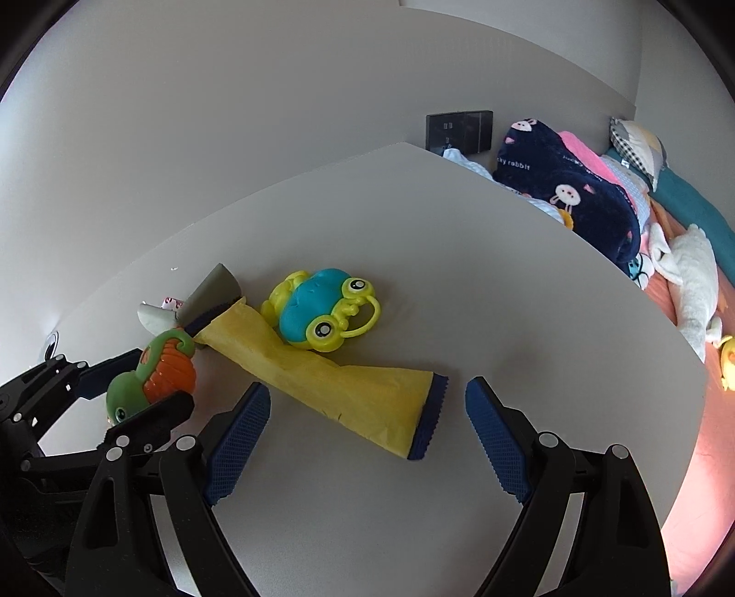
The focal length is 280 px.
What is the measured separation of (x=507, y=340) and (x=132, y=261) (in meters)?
0.39

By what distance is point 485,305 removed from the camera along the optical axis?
0.18m

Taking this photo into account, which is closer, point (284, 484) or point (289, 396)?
point (284, 484)

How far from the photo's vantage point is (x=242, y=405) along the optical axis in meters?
0.09

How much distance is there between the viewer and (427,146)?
0.39 meters

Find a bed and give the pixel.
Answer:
(663, 297)

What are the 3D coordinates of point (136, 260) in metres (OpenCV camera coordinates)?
(-0.274, -0.057, 0.247)

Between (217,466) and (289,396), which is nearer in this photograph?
(217,466)

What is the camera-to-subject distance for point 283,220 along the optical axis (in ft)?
0.83

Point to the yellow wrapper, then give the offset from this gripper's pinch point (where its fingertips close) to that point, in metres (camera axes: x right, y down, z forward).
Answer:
(321, 381), offset (-0.022, -0.003, -0.003)

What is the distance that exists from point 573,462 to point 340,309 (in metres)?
0.13

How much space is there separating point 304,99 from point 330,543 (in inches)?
15.15

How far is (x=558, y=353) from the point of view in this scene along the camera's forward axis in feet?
0.49

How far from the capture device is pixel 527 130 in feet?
1.18

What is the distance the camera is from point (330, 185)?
28.8 centimetres

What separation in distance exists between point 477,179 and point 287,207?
0.704 feet

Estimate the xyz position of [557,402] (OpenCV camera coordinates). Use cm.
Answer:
(11.1, 5.4, 13.1)

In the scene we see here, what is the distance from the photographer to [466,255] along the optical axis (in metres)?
0.21

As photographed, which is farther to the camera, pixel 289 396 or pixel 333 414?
pixel 289 396
